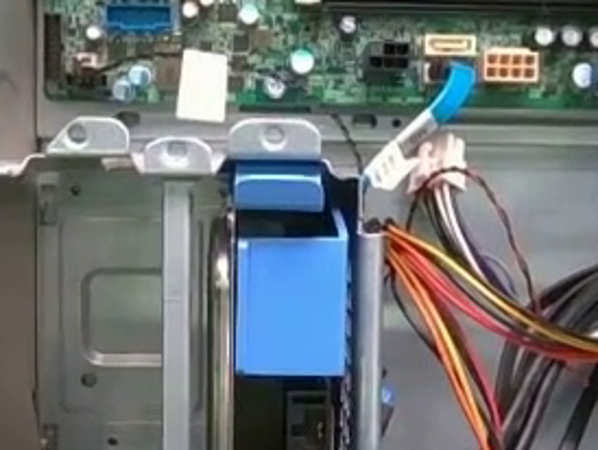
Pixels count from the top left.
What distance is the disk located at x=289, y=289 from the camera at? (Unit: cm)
The disk located at x=289, y=289 sits about 16.2 cm away.
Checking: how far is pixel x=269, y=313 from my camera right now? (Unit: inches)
I'd estimate 6.4 in.
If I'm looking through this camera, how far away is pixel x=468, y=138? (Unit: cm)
Somewhere near 31.0 cm.
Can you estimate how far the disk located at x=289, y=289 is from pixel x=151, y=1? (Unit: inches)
6.4 in
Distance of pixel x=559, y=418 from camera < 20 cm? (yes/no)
no
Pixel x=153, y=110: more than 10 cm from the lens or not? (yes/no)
yes
